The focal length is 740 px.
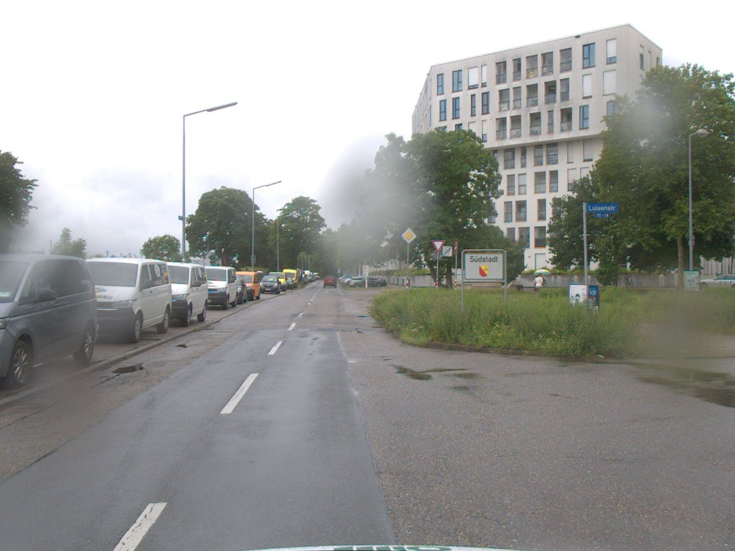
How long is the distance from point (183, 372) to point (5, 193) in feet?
159

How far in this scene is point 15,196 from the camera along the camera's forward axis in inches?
2137

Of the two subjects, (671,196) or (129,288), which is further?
(671,196)

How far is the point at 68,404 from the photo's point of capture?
371 inches

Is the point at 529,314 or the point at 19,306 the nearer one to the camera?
the point at 19,306

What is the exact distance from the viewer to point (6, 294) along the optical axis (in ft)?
35.2

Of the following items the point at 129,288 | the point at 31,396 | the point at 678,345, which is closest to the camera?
the point at 31,396

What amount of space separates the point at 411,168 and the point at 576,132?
1221 inches

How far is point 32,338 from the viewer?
11.0m

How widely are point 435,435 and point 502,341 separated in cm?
864

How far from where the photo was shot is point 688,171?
5092cm

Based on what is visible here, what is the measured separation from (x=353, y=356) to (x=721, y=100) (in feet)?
155

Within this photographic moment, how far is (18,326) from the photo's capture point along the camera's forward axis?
10.4 meters

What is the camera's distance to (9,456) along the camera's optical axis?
261 inches

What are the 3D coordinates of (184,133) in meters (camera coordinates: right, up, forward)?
(-8.10, 5.97, 32.64)

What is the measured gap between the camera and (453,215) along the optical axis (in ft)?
185

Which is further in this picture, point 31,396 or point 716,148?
point 716,148

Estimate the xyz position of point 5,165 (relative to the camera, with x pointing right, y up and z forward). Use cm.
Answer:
(-2588, 745, 5246)

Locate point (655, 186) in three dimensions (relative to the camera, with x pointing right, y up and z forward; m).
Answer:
(20.31, 6.02, 52.71)

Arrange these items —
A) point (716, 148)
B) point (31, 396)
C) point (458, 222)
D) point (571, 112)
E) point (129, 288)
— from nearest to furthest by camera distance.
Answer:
1. point (31, 396)
2. point (129, 288)
3. point (716, 148)
4. point (458, 222)
5. point (571, 112)

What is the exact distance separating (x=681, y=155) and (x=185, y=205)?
3575 centimetres

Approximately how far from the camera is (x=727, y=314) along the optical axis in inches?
741

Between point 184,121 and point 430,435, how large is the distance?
28.2 meters
